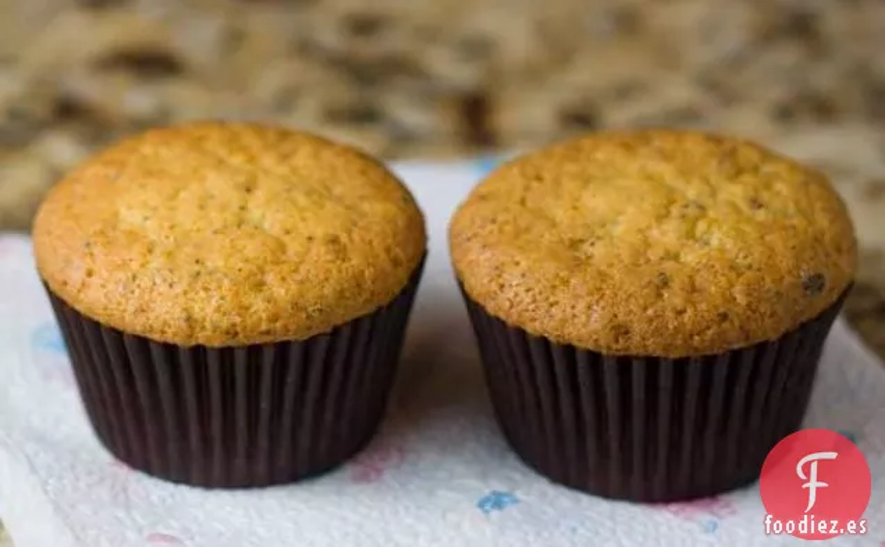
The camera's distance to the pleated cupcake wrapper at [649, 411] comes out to 349mm.
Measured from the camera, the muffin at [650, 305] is 337mm away.
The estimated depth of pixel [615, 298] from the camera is 338mm.
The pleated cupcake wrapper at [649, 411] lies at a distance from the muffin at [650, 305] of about 22mm.
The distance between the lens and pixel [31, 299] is 403mm.
